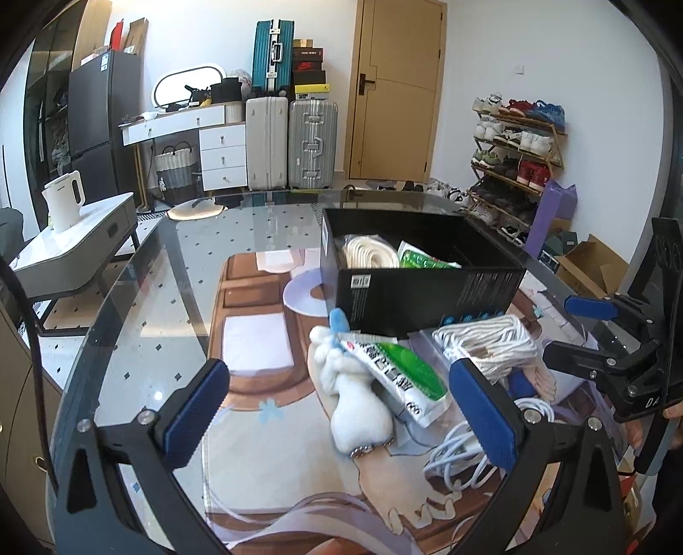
- depth margin pixel (x=350, y=135) over the white plush toy near (x=358, y=401): 1.98 m
- camera depth of the black box near (x=427, y=294): 0.19 m
- closer one (the green-and-white packet near (x=401, y=376), the shoe rack near (x=517, y=157)): The green-and-white packet
- d_depth(pixel (x=505, y=229), pixel (x=381, y=336)): 1.24 m
- distance camera to pixel (x=329, y=183): 1.90 m
- measured distance the shoe rack near (x=517, y=157) to pixel (x=350, y=135): 1.45 m
- nearest to cam (pixel (x=560, y=351)|pixel (x=163, y=146)): Pixel (x=560, y=351)
